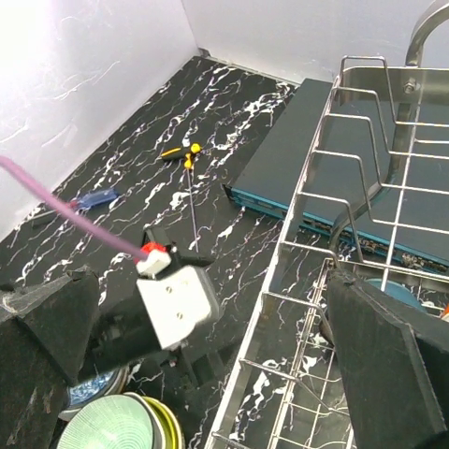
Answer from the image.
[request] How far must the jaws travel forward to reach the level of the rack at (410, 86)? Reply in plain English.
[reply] For the fingertips to be even with the rack at (410, 86), the arm must advance 167 millimetres.
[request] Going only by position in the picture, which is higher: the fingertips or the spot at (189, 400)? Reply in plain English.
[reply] The fingertips are higher in the picture.
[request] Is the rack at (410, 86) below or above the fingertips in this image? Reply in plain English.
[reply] The rack at (410, 86) appears above the fingertips in the image.
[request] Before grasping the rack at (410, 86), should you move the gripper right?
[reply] yes
